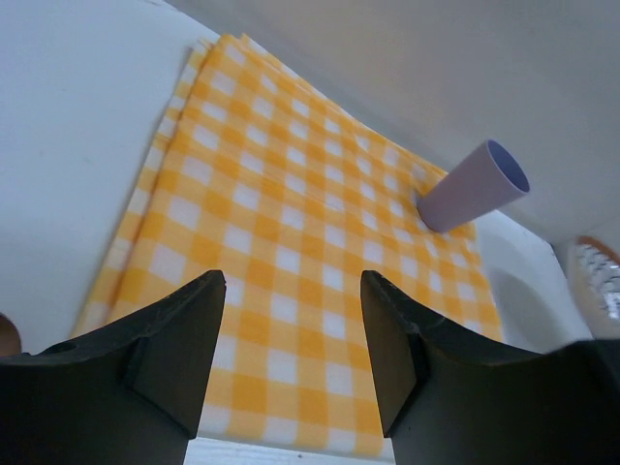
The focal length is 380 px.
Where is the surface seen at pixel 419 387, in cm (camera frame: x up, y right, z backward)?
(-3.0, 2.2, -7.6)

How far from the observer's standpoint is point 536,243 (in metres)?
0.783

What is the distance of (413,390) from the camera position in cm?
8.0

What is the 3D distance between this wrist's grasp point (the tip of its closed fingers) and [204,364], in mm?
47

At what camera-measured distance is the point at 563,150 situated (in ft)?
2.154

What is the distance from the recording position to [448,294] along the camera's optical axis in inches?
18.56

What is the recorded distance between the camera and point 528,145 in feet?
2.143

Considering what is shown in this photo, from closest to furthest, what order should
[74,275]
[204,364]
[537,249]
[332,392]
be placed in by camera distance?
[204,364], [74,275], [332,392], [537,249]

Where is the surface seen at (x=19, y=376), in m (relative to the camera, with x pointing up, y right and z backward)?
(-0.016, -0.034, -0.044)

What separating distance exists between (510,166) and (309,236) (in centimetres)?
31.6

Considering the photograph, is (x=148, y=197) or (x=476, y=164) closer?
(x=148, y=197)

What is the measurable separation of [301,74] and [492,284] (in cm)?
43.1

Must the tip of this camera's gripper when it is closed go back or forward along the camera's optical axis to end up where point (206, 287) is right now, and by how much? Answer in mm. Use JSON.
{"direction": "back", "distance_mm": 26}

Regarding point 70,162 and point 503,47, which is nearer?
point 70,162

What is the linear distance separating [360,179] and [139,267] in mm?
307

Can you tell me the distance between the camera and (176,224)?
29.5cm

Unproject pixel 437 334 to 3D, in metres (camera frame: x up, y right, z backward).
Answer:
(-0.021, 0.027, -0.083)

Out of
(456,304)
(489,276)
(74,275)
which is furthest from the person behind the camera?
(489,276)

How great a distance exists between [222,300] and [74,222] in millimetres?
183

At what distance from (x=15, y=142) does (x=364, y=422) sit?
33.9 cm

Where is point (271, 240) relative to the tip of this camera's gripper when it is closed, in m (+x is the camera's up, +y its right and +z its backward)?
(0.014, -0.032, -0.202)

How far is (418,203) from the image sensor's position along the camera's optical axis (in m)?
0.555

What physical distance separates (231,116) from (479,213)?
1.109ft

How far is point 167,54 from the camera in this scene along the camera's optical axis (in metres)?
0.420

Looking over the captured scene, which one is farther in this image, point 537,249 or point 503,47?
point 537,249

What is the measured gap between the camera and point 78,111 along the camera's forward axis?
0.316 metres

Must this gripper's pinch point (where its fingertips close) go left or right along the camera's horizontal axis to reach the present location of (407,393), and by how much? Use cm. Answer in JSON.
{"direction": "right", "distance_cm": 2.7}
